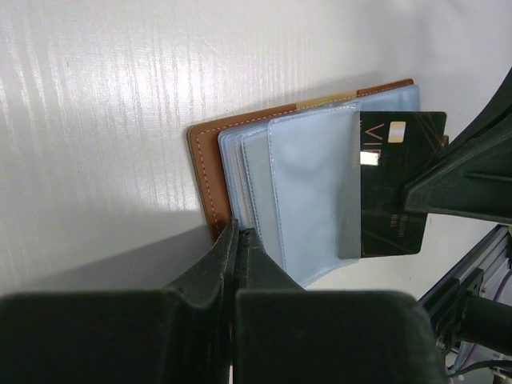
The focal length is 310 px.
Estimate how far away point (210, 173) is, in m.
0.137
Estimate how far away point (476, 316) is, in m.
0.410
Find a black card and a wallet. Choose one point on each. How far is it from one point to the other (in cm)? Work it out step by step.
Black card: at (401, 142), depth ≈ 16.7 cm
Wallet: at (203, 135), depth ≈ 13.4 cm
Gap across the image ≈ 10.0 cm
Depth gap = 16.7 - 13.4 = 3.3 cm
Distance = √(gap across the image² + depth gap²) = √(10.0² + 3.3²) = 10.5 cm
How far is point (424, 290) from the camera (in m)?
0.349
